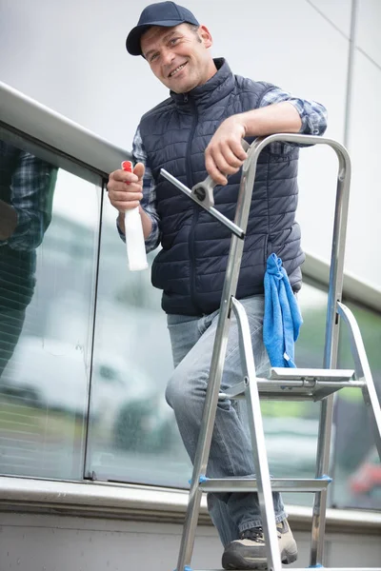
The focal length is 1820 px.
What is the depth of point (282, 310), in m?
5.227
